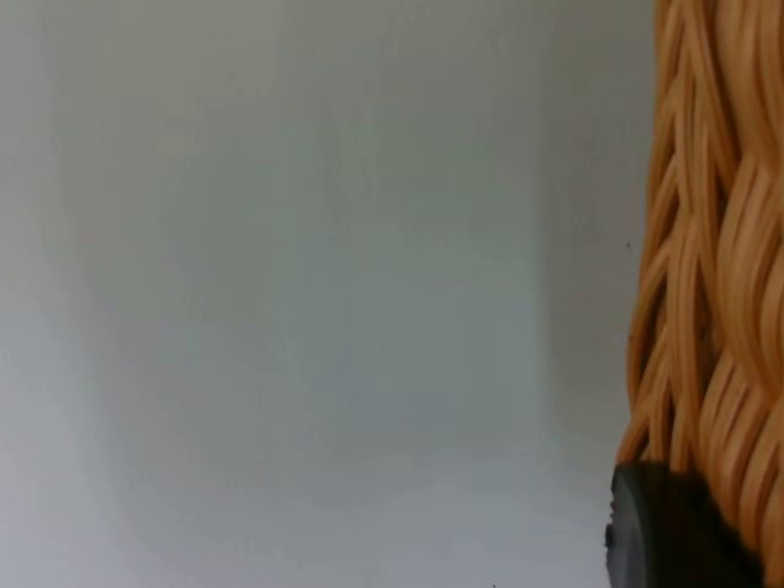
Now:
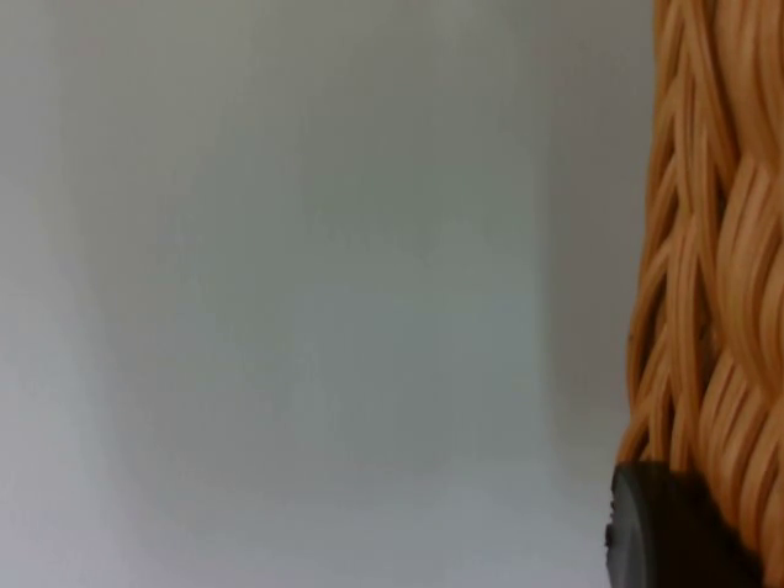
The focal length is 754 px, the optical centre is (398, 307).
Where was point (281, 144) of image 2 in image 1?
[284, 162]
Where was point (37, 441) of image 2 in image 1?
[66, 441]
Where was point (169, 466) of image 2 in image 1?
[187, 463]
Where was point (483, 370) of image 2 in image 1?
[480, 369]
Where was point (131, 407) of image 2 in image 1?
[151, 407]
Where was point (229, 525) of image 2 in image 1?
[244, 519]
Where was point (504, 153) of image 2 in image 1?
[492, 165]
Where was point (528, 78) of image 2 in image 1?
[511, 95]
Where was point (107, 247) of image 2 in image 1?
[127, 260]
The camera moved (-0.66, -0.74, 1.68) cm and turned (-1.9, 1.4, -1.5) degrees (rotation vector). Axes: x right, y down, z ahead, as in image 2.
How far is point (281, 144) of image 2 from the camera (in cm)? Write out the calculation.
Match in image 1: (284, 162)
Lens distortion: small
Without the rotation = (284, 162) rotated by (1.9, -1.4, 1.5) degrees = (268, 132)
Parallax in x = 268 - 281 = -13 px
Pixels from centre = 268 - 398 = -130 px
Depth = (focal length * move right - pixels from centre * move ahead) / parallax = (754 * (-0.66) - (-130) * 1.68) / (-13) = (-497.64 - (-218.4)) / (-13) = -279.24 / (-13) = 21.5 cm
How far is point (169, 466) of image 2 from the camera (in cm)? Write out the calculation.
Match in image 1: (187, 463)
Lens distortion: small
Without the rotation = (187, 463) rotated by (1.9, -1.4, 1.5) degrees = (165, 432)
Parallax in y = 432 - 466 = -34 px
Pixels from centre = 432 - 307 = 125 px
Depth = (focal length * move down - pixels from centre * move ahead) / parallax = (754 * (-0.74) - 125 * 1.68) / (-34) = (-557.96 - 210) / (-34) = -767.96 / (-34) = 22.6 cm
